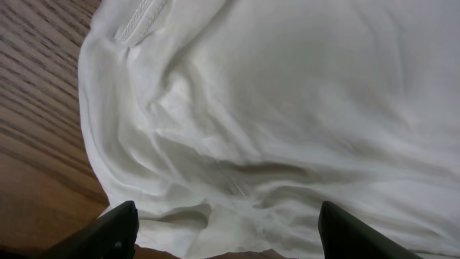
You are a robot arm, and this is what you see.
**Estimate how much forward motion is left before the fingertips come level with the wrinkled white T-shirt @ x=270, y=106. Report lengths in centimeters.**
7.4 centimeters.

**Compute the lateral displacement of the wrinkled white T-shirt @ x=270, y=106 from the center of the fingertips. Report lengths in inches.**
Right by 1.1 inches.

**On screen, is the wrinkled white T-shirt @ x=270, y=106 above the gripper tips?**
Yes.

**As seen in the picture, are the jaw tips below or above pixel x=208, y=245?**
Above.

